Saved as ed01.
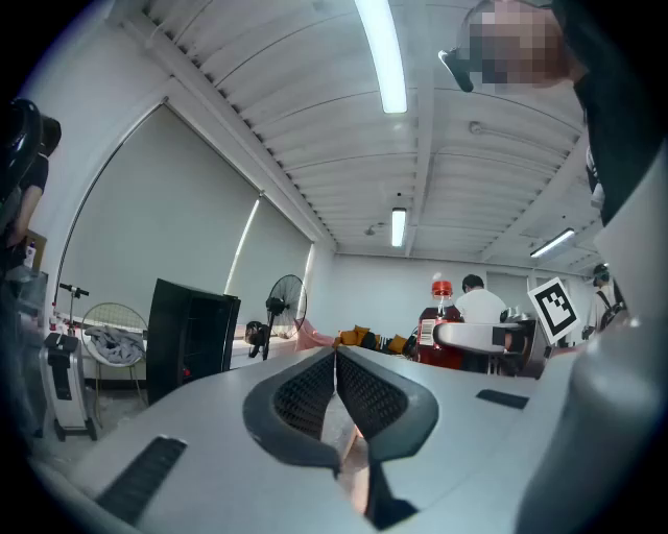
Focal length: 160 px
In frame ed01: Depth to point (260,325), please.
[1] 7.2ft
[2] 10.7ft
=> 1
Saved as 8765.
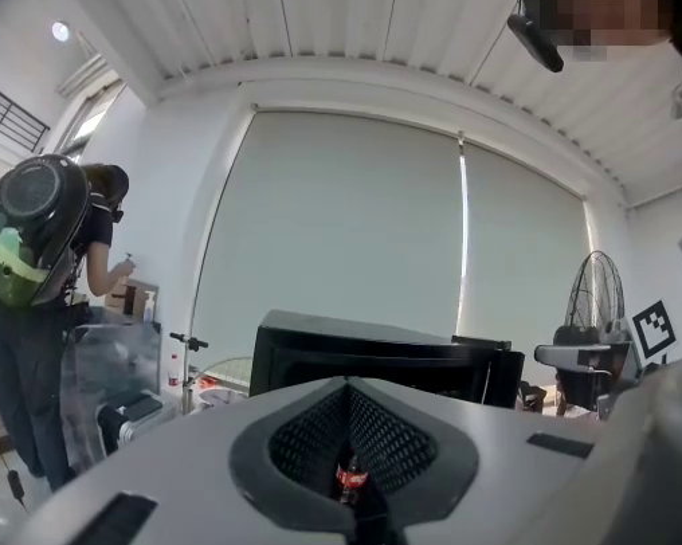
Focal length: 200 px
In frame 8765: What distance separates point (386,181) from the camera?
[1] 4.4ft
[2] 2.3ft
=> 1
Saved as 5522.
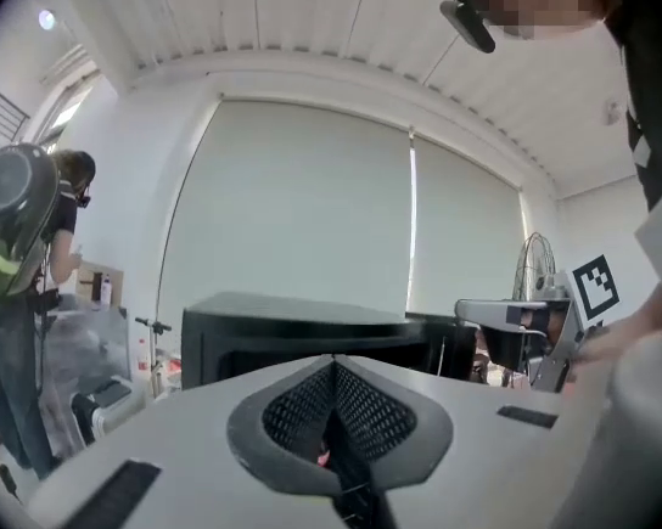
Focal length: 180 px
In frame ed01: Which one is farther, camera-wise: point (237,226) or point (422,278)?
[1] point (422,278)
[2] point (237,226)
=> 1
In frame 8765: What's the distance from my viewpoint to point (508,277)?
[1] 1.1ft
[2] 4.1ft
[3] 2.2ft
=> 2
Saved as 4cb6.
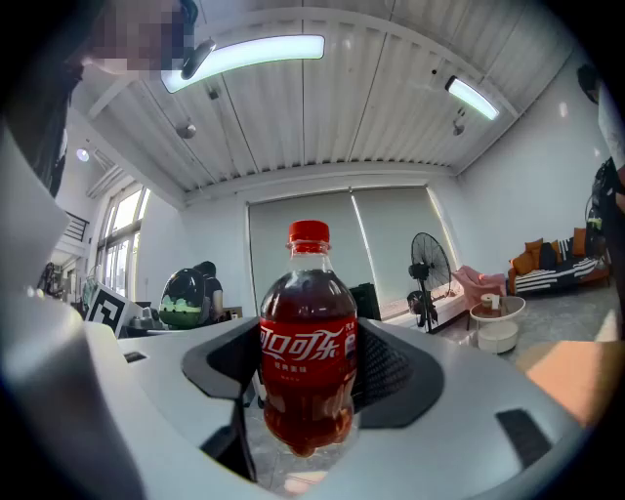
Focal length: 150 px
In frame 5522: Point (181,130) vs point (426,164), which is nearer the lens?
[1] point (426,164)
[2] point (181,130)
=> 2
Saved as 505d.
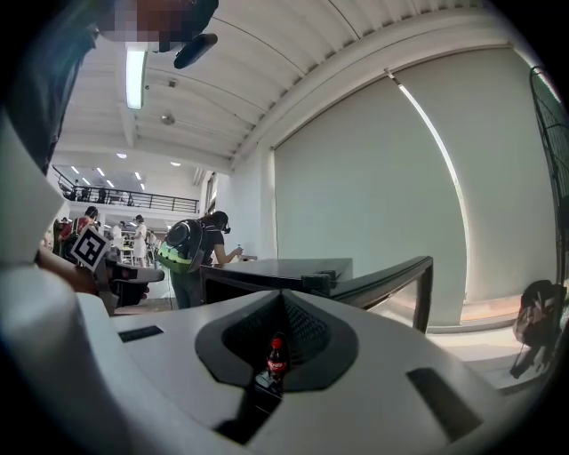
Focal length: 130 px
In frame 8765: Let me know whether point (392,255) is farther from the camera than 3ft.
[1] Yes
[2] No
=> 1
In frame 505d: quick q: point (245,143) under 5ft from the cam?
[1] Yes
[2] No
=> 2
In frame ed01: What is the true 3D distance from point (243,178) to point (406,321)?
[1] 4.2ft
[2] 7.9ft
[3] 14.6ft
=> 3
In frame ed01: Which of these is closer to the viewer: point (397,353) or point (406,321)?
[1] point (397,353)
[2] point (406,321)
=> 1
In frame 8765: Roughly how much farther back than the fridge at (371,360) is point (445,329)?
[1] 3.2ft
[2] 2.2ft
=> 1
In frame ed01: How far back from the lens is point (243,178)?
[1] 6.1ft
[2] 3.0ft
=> 1
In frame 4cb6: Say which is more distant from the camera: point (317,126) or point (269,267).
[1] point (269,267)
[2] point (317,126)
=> 1
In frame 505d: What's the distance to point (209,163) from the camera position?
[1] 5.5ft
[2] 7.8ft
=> 2
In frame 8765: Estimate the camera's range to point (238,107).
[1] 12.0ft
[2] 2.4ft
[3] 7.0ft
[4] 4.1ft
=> 4
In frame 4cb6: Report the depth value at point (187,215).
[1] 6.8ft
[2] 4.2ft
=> 1
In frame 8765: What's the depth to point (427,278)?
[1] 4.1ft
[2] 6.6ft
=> 1
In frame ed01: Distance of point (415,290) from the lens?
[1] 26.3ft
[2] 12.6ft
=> 2
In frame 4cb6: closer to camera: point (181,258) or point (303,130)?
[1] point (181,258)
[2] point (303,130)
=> 2
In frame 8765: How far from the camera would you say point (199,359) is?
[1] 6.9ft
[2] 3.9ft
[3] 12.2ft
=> 2
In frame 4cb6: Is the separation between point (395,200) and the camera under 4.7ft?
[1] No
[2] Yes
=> 1
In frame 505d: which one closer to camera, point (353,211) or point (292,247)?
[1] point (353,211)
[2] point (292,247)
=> 1
